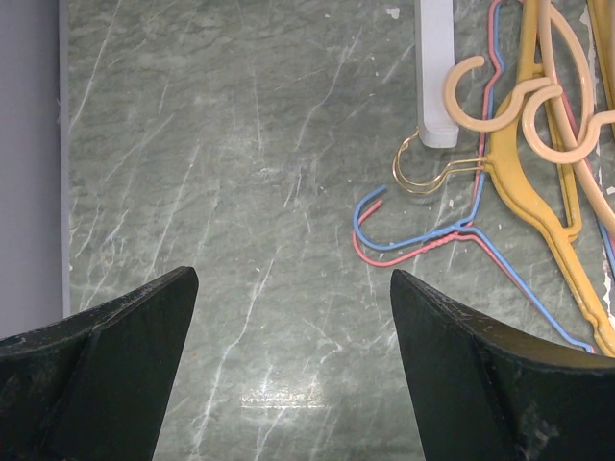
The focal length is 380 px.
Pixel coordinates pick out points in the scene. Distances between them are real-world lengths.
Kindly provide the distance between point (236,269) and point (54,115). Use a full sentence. From point (236,269) to point (54,115) it is 24.4 cm.
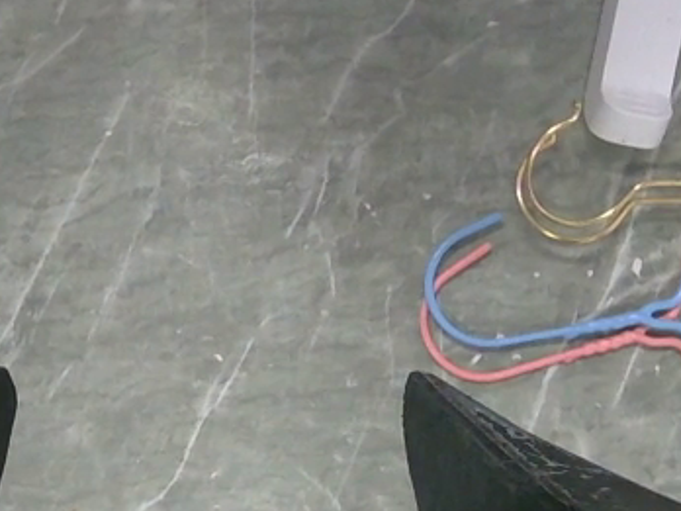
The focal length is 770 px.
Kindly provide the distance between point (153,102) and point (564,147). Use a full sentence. From point (153,102) to point (564,147) it is 18.9 cm.
